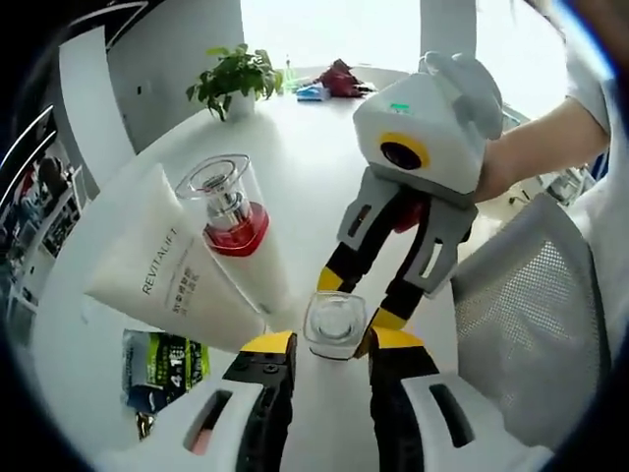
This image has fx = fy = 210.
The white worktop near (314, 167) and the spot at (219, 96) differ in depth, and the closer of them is the white worktop near (314, 167).
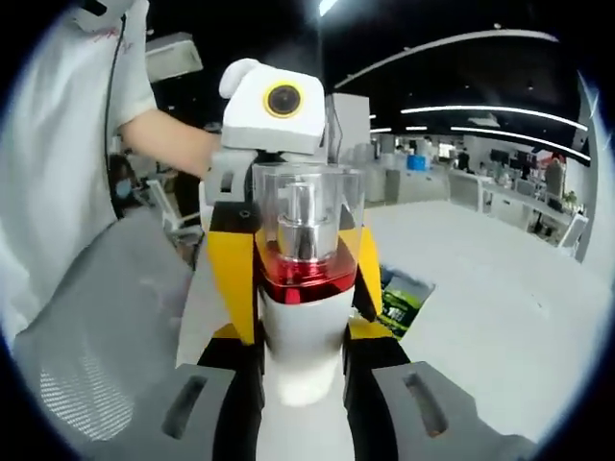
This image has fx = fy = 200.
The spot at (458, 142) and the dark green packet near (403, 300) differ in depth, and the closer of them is the dark green packet near (403, 300).
